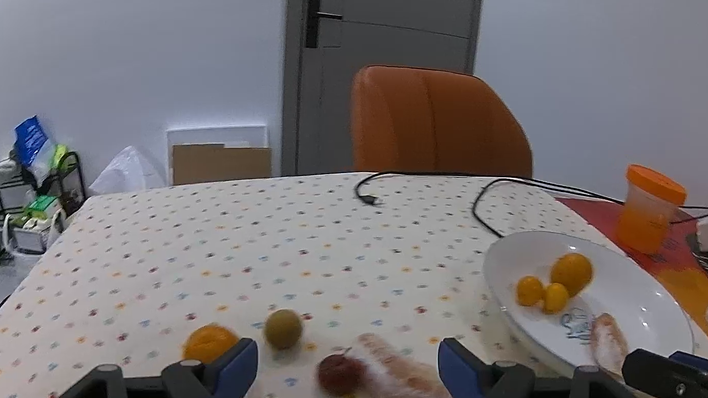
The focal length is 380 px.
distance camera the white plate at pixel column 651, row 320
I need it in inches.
10.6 inches

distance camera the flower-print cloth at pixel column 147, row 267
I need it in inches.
12.6 inches

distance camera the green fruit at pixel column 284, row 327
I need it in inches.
9.7 inches

